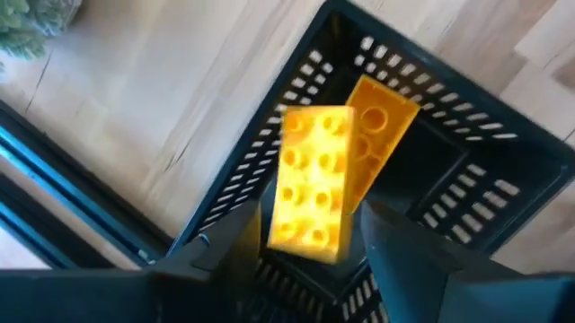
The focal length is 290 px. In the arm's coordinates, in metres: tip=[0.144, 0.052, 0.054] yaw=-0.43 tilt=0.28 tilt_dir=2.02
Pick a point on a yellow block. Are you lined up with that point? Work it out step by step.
Yellow block: at (312, 221)
Where the gripper would land: (321, 202)
Error right in the image: about -0.004 m
Error up in the image: about -0.008 m
Image right, in the arm's axes = (cos(yaw), sin(yaw)) = (cos(-0.43), sin(-0.43)) = (0.909, -0.417)
Image up, in the arm's axes = (-sin(yaw), cos(yaw)) = (0.417, 0.909)
Move = error right * image right + error up * image up = -0.004 * (0.909, -0.417) + (-0.008) * (0.417, 0.909) = (-0.007, -0.006) m
New position = tip + move = (0.144, 0.052) + (-0.007, -0.006) = (0.137, 0.046) m
Distance to move = sqrt((-0.007)^2 + (-0.006)^2) = 0.009 m
Lined up (within 0.02 m)? 0.009 < 0.02, so yes
